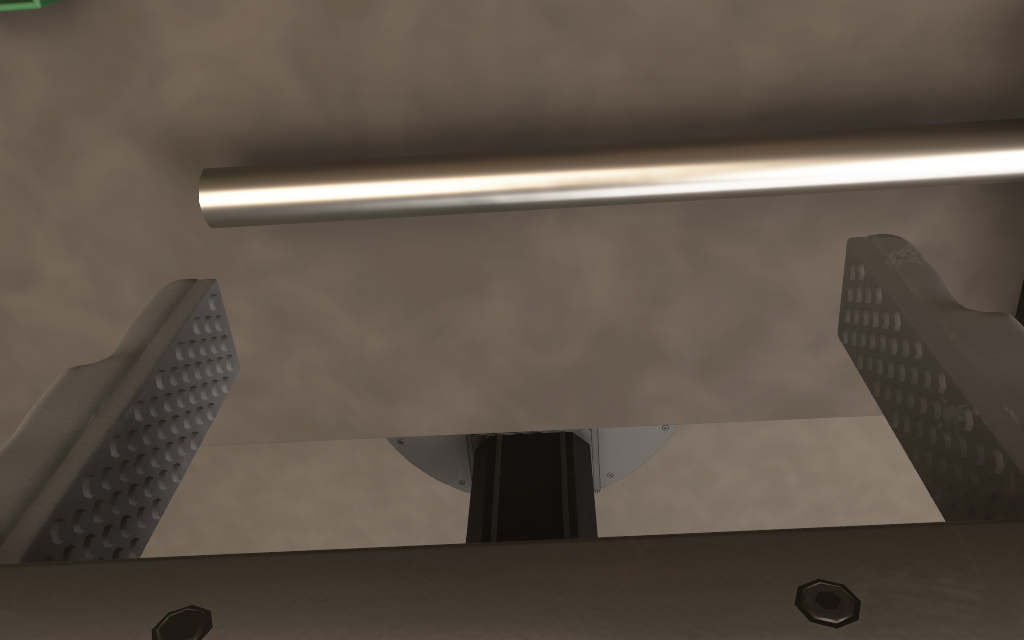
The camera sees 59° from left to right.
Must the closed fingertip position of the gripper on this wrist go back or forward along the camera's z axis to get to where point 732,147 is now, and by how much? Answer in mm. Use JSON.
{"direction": "forward", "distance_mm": 192}

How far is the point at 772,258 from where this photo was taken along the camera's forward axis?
41.9 cm

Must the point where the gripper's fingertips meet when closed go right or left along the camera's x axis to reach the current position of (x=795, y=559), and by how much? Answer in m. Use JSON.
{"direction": "right", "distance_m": 0.020}

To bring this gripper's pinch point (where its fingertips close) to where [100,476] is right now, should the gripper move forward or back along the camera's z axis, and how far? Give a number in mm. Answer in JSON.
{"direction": "back", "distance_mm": 45}

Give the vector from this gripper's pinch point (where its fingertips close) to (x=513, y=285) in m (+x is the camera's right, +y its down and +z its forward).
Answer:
(-0.002, -0.014, 0.265)

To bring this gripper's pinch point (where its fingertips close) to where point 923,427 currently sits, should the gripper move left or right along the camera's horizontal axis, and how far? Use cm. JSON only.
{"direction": "right", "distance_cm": 5.5}

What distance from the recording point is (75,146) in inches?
15.78

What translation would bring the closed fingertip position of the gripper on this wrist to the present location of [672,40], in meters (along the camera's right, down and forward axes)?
(0.063, -0.113, 0.208)

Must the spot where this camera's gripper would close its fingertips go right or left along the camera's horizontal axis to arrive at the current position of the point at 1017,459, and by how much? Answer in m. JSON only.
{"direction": "right", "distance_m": 0.054}

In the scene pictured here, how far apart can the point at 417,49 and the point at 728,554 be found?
1.100 ft

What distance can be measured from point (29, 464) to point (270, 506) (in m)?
1.47

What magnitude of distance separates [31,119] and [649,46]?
270mm

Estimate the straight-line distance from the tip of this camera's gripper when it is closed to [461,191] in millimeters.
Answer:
205

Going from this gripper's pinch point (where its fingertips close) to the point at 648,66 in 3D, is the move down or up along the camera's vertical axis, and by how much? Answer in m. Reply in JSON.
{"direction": "up", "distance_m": 0.104}

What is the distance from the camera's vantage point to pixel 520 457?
3.511 ft

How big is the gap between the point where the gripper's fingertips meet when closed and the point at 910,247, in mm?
65

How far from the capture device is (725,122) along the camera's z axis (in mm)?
388

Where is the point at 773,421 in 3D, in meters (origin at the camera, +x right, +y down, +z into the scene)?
(0.409, 0.159, 1.407)

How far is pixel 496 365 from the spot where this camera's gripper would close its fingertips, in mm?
288

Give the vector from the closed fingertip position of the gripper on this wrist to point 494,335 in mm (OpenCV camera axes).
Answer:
(-12, 10, 279)
